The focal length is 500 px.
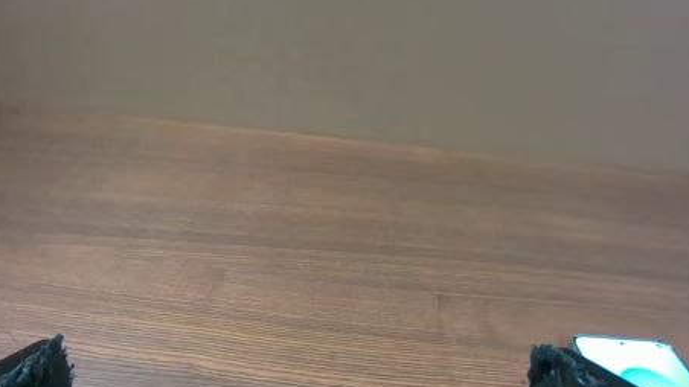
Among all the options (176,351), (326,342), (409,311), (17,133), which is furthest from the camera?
(17,133)

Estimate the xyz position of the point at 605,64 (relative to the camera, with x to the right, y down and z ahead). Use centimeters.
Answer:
(30.0, -14.8, 58.7)

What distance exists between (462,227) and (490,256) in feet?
0.154

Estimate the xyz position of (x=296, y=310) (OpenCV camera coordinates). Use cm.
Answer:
(-3.5, 8.4, 35.6)

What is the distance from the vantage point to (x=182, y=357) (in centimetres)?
30.6

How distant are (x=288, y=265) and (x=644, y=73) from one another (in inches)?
18.82

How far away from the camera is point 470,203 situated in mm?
526

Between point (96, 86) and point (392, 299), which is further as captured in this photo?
point (96, 86)

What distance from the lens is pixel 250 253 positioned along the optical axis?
40.7 centimetres

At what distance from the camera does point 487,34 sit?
1.875 ft

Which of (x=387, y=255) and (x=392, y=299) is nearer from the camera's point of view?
(x=392, y=299)

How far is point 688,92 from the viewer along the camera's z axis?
1.973 feet

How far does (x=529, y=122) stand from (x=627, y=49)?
0.128 m

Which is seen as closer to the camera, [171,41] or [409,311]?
[409,311]

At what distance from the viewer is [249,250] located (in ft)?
1.349

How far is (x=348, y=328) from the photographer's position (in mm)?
347

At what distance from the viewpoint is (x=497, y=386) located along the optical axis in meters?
0.319

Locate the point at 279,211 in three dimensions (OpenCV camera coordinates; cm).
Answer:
(-6.2, 1.7, 46.9)

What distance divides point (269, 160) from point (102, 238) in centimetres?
21.0

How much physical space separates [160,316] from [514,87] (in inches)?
18.63

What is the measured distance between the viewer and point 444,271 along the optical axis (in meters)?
0.418

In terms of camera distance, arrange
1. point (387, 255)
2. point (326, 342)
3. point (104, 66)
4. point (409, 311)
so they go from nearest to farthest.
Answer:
1. point (326, 342)
2. point (409, 311)
3. point (387, 255)
4. point (104, 66)

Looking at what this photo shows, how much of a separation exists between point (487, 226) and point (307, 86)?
0.272m
